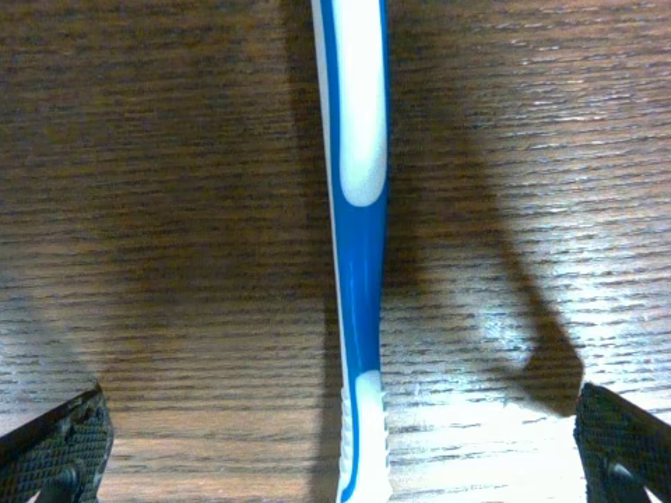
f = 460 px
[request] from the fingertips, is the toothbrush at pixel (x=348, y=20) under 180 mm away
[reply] yes
